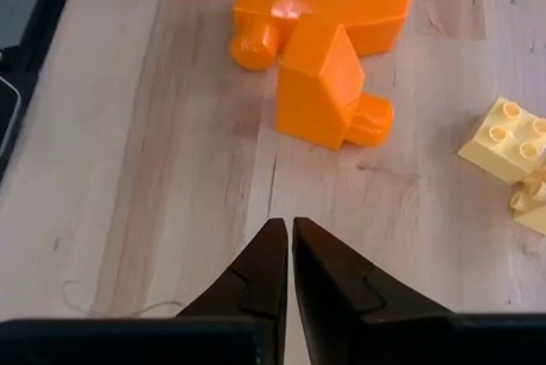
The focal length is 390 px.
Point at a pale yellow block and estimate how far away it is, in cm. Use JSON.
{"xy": [505, 145], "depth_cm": 19.2}
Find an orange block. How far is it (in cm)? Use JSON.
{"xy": [328, 114], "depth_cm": 18.5}
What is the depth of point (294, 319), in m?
0.187
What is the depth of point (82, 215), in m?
0.207
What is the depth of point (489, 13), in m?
0.244
